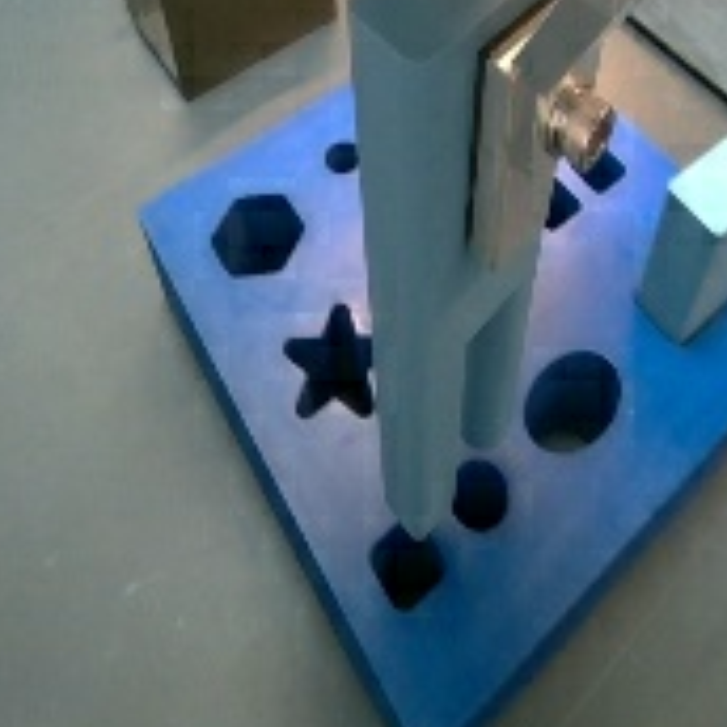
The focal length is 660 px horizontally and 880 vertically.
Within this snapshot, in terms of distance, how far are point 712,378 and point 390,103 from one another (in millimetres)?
198

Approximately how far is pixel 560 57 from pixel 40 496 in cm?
28.3

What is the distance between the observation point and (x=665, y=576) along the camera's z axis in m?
0.279

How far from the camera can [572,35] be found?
121 mm

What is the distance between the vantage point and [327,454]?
0.852ft

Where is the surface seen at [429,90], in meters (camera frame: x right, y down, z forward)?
(0.013, -0.039, 0.123)

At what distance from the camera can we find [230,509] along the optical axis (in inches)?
12.12

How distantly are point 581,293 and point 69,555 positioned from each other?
241 mm

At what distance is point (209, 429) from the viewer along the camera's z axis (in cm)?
32.7

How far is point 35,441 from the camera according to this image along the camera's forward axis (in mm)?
330

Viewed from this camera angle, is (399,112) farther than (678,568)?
No

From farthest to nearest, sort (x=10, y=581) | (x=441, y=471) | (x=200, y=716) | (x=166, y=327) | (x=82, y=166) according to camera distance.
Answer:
1. (x=82, y=166)
2. (x=166, y=327)
3. (x=10, y=581)
4. (x=200, y=716)
5. (x=441, y=471)

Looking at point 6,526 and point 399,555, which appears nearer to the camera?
point 399,555

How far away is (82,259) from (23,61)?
0.534 ft

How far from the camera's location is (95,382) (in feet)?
1.128

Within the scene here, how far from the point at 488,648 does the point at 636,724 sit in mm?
79

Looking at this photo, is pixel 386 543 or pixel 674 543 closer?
pixel 386 543

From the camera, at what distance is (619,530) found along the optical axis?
237 mm

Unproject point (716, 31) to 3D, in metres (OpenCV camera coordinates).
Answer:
(0.236, -0.166, 0.414)

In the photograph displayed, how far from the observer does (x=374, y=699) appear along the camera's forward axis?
254 mm

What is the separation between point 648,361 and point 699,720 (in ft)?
0.353

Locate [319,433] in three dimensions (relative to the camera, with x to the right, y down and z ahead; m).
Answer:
(-0.017, 0.020, 0.264)

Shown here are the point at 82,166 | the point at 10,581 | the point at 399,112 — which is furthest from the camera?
the point at 82,166
